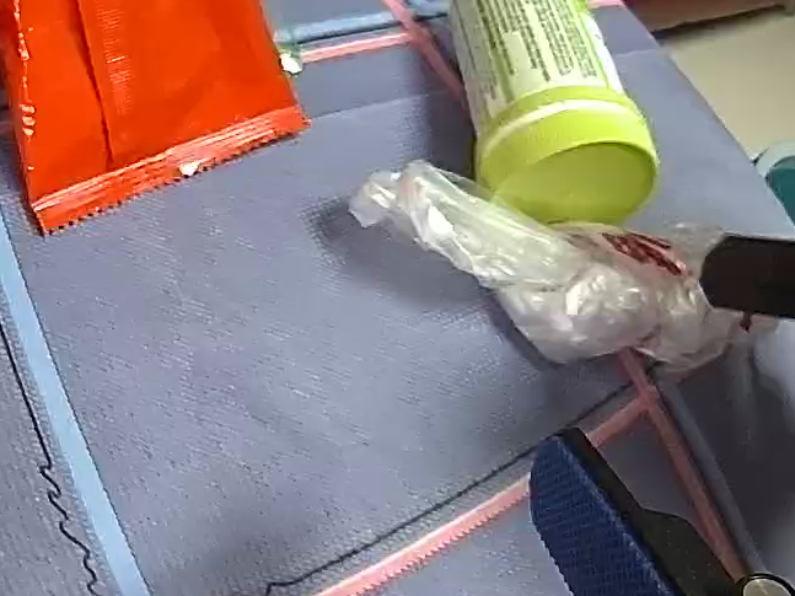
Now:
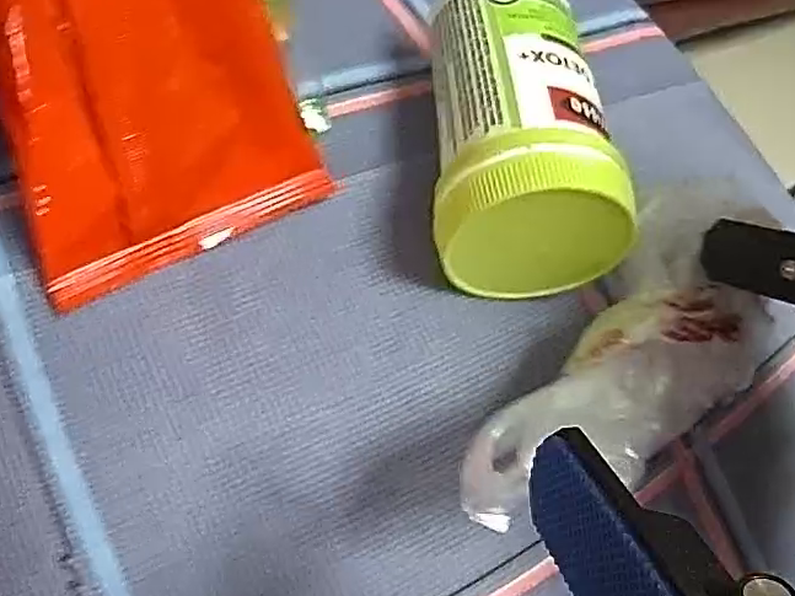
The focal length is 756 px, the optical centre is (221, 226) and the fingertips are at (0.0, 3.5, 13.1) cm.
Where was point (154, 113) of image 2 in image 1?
[139, 40]
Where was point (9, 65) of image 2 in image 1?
out of view
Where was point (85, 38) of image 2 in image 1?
out of view
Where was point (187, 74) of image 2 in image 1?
[171, 4]
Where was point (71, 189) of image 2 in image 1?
[58, 111]
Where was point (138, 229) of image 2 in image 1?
[120, 152]
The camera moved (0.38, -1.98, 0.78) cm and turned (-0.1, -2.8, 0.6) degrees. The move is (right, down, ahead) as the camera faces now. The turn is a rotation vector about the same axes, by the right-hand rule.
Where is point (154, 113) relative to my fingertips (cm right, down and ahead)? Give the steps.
Same point in image 1: (139, 40)
Lens distortion: small
Without the rotation = (139, 40) rotated by (0.1, 2.8, -0.6) degrees = (174, 40)
Shift in y = 40 − 113 = -73 px
Pixels from centre = 40 − 226 = -186 px
Depth = (focal length × move down − pixels from centre × move ahead) ÷ shift = (756 × (-1.98) − (-186) × 0.78) ÷ (-73) = (-1496.88 − (-145.08)) ÷ (-73) = -1351.8 ÷ (-73) = 18.5 cm
Right of the camera = (x − centre x) × depth ÷ focal length = (154 − 221) × 18.5 ÷ 756 = -1.6 cm
Down from the camera = (y − centre y) × depth ÷ focal length = (113 − 226) × 18.5 ÷ 756 = -2.8 cm
From the fingertips = (right, down, depth) − fingertips = (-1.6, -2.8, 18.5) − (0.0, 3.5, 13.1) = (-1.6, -6.3, 5.4) cm
Would closing now pinch that exact spot? no
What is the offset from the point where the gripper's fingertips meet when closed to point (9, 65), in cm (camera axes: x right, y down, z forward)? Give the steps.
Same point in image 1: out of view, so can't triangulate
Depth ≈ 16.3 cm
Right of the camera ≈ -4.8 cm
Down from the camera ≈ -3.6 cm
From the fingertips = (right, down, depth) − fingertips = (-4.8, -3.6, 16.3) − (0.0, 3.5, 13.1) = (-4.8, -7.1, 3.2) cm
Would closing now pinch that exact spot? no
